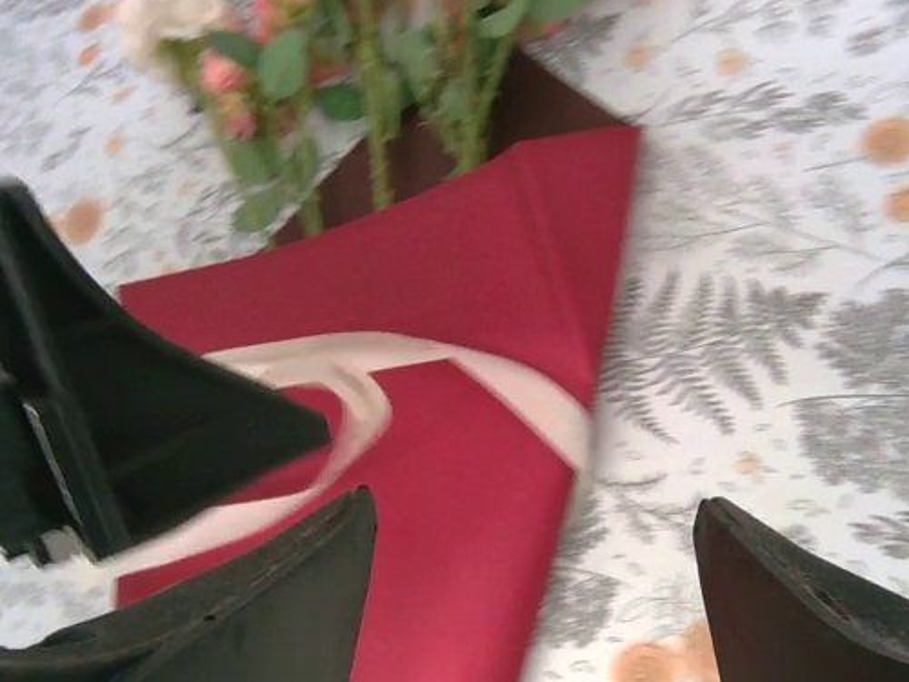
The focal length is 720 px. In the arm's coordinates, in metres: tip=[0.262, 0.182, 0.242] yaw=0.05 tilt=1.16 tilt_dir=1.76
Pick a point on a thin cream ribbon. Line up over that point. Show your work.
Thin cream ribbon: pixel (339, 361)
Spot straight below the gripper: (682, 575)
Error right in the image ≈ -0.166 m
Error up in the image ≈ 0.109 m
Image right, in the arm's axes = (cos(yaw), sin(yaw)) = (cos(0.05), sin(0.05)) = (0.999, 0.050)
Image up, in the arm's axes = (-sin(yaw), cos(yaw)) = (-0.050, 0.999)
Move = error right × image right + error up × image up = -0.166 × (0.999, 0.050) + 0.109 × (-0.050, 0.999) = (-0.171, 0.101) m
Target = tip + move = (0.262, 0.182) + (-0.171, 0.101) = (0.091, 0.283) m
Length of the move = √((-0.171)² + 0.101²) = 0.199 m
Lined up already (within 0.02 m)? 0.199 ≥ 0.02, so no
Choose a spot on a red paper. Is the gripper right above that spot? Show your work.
Red paper: pixel (499, 260)
Spot straight below the gripper: (682, 575)
Error right in the image ≈ -0.081 m
Error up in the image ≈ 0.160 m
Image right, in the arm's axes = (cos(yaw), sin(yaw)) = (cos(0.05), sin(0.05)) = (0.999, 0.050)
Image up, in the arm's axes = (-sin(yaw), cos(yaw)) = (-0.050, 0.999)
Move = error right × image right + error up × image up = -0.081 × (0.999, 0.050) + 0.160 × (-0.050, 0.999) = (-0.089, 0.156) m
Target = tip + move = (0.262, 0.182) + (-0.089, 0.156) = (0.173, 0.338) m
Length of the move = √((-0.089)² + 0.156²) = 0.180 m
Lined up (within 0.02 m)? 0.180 ≥ 0.02, so no
